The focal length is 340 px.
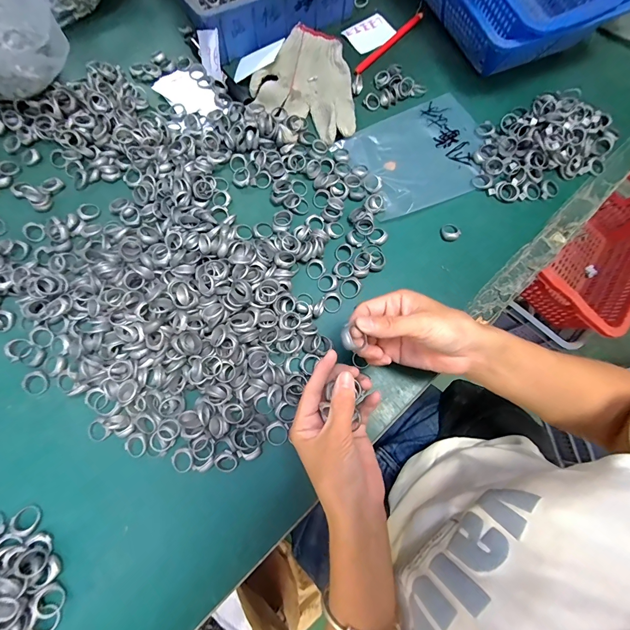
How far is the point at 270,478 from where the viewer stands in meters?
0.331

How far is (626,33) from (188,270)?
28.52 inches

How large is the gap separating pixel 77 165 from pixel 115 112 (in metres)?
0.084

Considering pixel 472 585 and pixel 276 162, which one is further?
pixel 276 162

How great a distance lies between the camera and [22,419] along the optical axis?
0.341m

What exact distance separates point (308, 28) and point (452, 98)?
0.233m

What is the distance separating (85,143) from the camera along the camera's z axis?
0.430m

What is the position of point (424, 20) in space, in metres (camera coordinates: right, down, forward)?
(0.170, -0.461, 0.526)

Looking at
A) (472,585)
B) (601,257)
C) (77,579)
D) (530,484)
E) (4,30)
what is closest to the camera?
(472,585)

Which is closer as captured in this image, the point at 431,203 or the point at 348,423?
the point at 348,423

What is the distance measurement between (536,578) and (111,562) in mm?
344

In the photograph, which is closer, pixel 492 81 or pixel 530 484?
pixel 530 484

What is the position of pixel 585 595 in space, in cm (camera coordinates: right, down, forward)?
(14.9, 15.4, 18.6)

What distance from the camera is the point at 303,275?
0.390 m

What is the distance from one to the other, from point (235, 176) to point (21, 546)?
1.430 feet

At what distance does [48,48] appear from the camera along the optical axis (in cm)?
42.7

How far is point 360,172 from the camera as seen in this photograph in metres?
0.431

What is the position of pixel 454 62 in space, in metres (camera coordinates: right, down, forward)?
(0.208, -0.377, 0.503)

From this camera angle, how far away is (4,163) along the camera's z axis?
42.6 centimetres

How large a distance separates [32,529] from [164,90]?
53.8 cm

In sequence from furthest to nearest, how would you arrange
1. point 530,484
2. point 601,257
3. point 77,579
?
point 601,257 > point 77,579 > point 530,484

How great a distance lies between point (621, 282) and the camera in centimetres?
93.6

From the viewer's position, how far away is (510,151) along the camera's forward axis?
43.3cm
